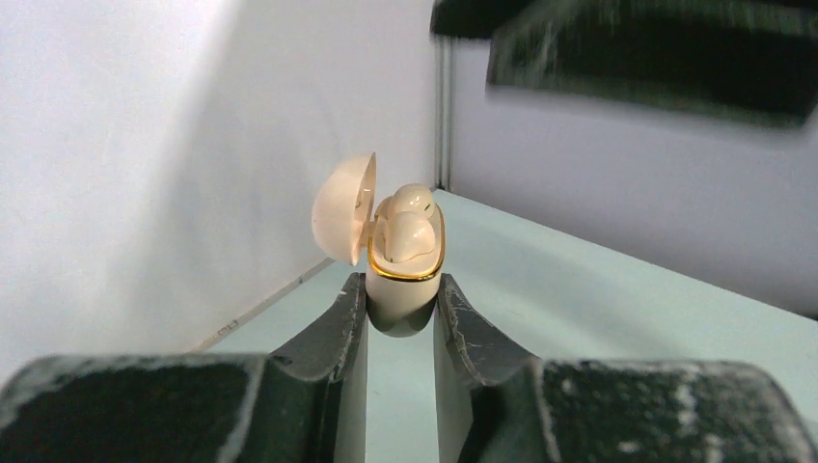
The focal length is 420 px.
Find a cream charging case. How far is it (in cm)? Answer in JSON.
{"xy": [350, 231], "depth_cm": 11.2}
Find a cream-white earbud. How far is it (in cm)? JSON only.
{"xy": [410, 238], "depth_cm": 11.9}
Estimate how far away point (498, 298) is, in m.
0.656
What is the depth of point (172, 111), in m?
0.472
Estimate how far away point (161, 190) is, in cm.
49.2
